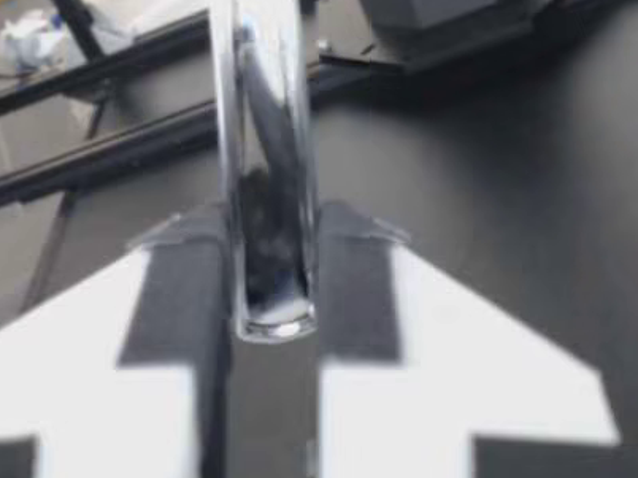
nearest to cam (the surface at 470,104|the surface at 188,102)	the surface at 470,104
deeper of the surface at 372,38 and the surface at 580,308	the surface at 372,38
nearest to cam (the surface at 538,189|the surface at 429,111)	the surface at 538,189
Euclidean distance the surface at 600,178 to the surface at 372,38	247 millimetres
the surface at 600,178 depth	551 millimetres
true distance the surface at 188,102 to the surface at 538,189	370 millimetres
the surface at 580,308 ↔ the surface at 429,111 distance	233 millimetres
